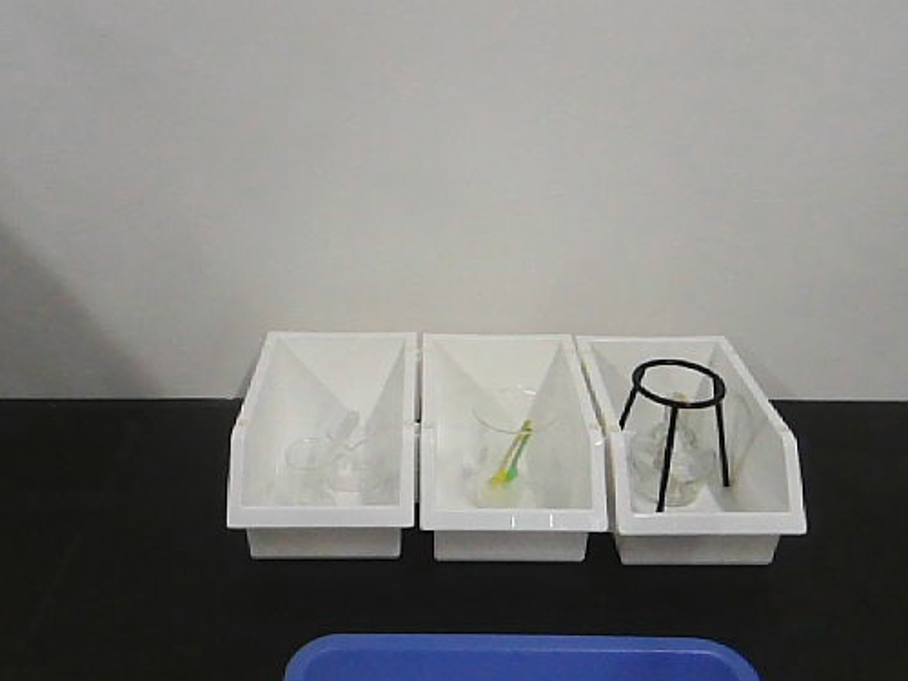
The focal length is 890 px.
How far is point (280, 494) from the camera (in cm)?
85.8
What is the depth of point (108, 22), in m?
0.86
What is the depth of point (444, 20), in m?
0.85
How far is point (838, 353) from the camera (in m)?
1.00
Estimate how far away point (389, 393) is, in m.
0.94
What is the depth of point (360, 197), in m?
0.92
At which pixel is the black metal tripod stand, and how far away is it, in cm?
(638, 371), 91.0 cm
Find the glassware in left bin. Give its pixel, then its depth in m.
(325, 465), 0.879 m
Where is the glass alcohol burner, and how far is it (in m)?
(649, 418), 0.939 m
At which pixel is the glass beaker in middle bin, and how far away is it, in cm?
(509, 463), 83.4 cm
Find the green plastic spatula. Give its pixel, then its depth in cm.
(513, 474), 84.7 cm
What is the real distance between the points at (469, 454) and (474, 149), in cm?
30.9
